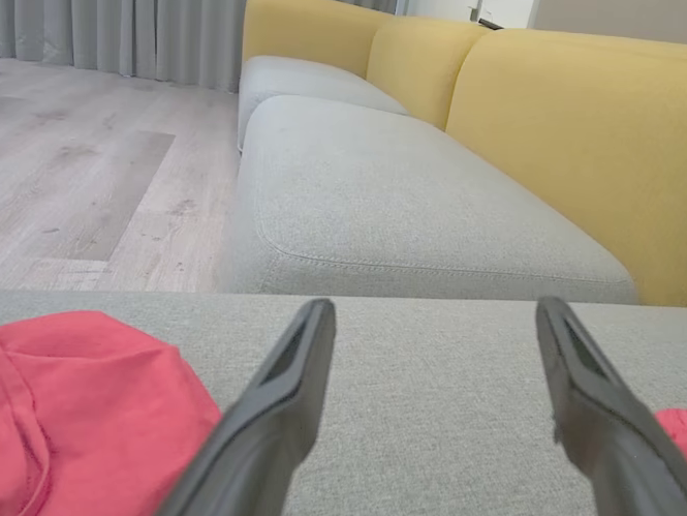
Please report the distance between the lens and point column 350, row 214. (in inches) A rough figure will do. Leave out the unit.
25
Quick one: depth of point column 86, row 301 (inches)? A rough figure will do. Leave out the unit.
15
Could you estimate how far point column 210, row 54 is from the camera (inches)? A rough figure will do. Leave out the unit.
130
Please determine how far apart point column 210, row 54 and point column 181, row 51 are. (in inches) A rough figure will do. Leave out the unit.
6
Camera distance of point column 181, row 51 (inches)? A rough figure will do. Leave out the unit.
129
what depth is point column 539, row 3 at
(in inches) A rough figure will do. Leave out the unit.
66
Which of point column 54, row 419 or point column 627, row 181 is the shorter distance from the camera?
point column 54, row 419
